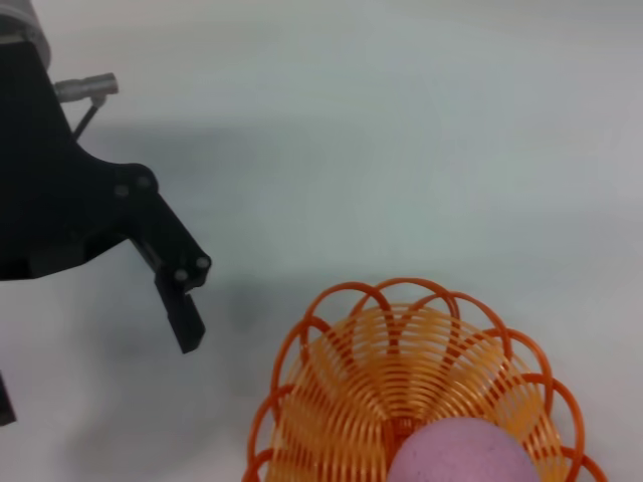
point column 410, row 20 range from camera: 20.1 inches
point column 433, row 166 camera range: 15.3 inches
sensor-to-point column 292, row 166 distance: 15.3 inches
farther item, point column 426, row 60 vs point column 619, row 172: Point column 426, row 60
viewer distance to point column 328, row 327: 10.4 inches
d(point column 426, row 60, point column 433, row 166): 4.8 inches
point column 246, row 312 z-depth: 12.3 inches
